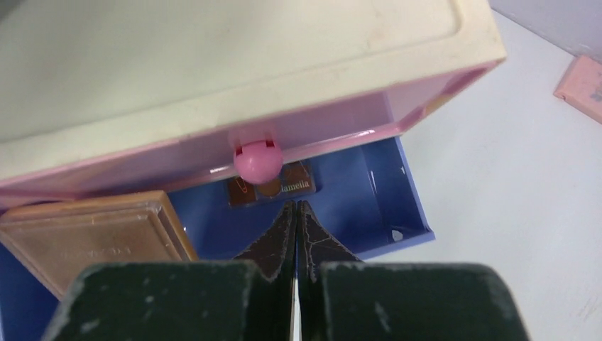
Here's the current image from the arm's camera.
I need to know: is the point at (581, 175) over 600mm from the camera?
A. Yes
B. No
=> B
I need to know: is the point at (119, 219) over 200mm from the camera?
A. Yes
B. No
=> B
I need to know: is the point at (419, 65) over 42mm from the camera?
A. Yes
B. No
=> A
I need to know: is the point at (567, 322) over 200mm from the camera?
A. No
B. Yes
=> B
